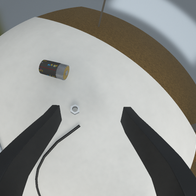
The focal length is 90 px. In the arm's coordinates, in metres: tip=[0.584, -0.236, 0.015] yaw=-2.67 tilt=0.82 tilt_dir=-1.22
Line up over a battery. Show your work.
Battery: at (54, 69)
Spot straight below the gripper: (87, 121)
Gap right in the image ≈ -0.071 m
Gap up in the image ≈ 0.089 m
Image right, in the arm's axes = (cos(yaw), sin(yaw)) = (cos(-2.67), sin(-2.67)) = (-0.891, -0.454)
Image up, in the arm's axes = (-sin(yaw), cos(yaw)) = (0.454, -0.891)
Move = gap right · image right + gap up · image up = -0.071 · (-0.891, -0.454) + 0.089 · (0.454, -0.891) = (0.104, -0.047) m
Goal = tip + move = (0.584, -0.236) + (0.104, -0.047) = (0.688, -0.283) m
Length of the move = √(0.104² + (-0.047)²) = 0.114 m
Lined up before moving (within 0.02 m)? 0.114 ≥ 0.02, so no
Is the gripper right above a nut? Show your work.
Nut: at (73, 107)
Spot straight below the gripper: (87, 121)
Gap right in the image ≈ -0.026 m
Gap up in the image ≈ 0.024 m
Image right, in the arm's axes = (cos(yaw), sin(yaw)) = (cos(-2.67), sin(-2.67)) = (-0.891, -0.454)
Image up, in the arm's axes = (-sin(yaw), cos(yaw)) = (0.454, -0.891)
Move = gap right · image right + gap up · image up = -0.026 · (-0.891, -0.454) + 0.024 · (0.454, -0.891) = (0.034, -0.010) m
Goal = tip + move = (0.584, -0.236) + (0.034, -0.010) = (0.618, -0.246) m
Length of the move = √(0.034² + (-0.010)²) = 0.035 m
Lined up (within 0.02 m)? 0.035 ≥ 0.02, so no
